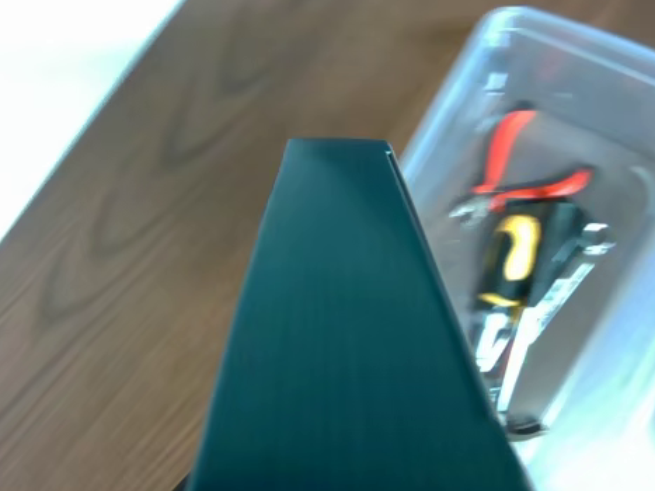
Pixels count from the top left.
Given the spot at pixel [515, 58] and the spot at pixel [206, 70], the farther one from the lens is the spot at pixel [206, 70].
Relative to the camera, the spot at pixel [493, 52] sits at a depth of 12.1 in.
Of the spot at pixel [613, 413] and the spot at pixel [118, 275], the more distant from the viewpoint is the spot at pixel [118, 275].
Measured point to point, the spot at pixel [101, 414] and the spot at pixel [206, 70] are 13.5 in apart.
Judging by eye, the spot at pixel [97, 91] is 18.3 in from the camera.
The camera is separated from the spot at pixel [101, 414] by 17.1 in.
